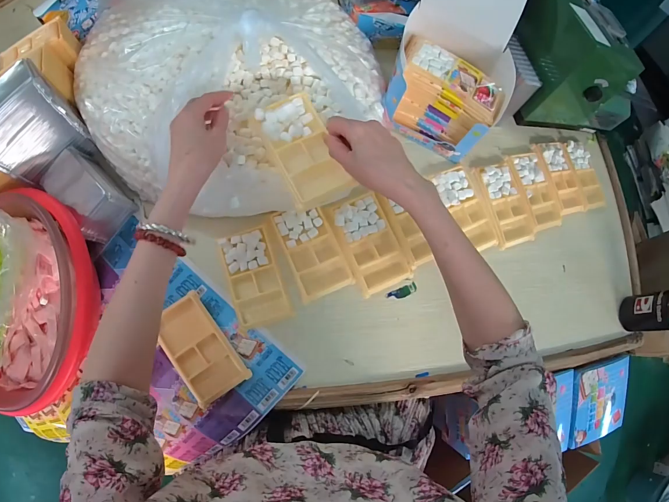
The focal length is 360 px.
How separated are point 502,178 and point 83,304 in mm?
639

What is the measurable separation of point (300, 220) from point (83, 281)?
0.30m

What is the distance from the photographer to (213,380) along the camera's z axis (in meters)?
0.41

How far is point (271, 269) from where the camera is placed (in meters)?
0.48

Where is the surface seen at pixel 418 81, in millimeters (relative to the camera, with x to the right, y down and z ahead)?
(125, -234, 447)

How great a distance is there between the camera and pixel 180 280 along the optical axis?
1.529 feet

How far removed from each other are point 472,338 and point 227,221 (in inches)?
13.72

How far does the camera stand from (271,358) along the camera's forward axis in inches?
18.29

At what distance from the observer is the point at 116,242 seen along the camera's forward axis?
46.7 centimetres

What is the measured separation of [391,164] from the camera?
1.114ft

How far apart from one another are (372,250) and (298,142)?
18.5 cm

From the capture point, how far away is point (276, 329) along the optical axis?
47.4 cm

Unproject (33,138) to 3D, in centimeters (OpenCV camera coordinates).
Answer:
(-41.3, -18.1, 35.6)

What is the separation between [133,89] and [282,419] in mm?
504

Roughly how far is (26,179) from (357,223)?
0.52 meters

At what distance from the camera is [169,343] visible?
1.357ft

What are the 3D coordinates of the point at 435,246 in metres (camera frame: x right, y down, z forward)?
(0.098, -0.006, 0.336)

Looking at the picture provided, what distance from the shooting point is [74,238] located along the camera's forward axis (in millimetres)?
355
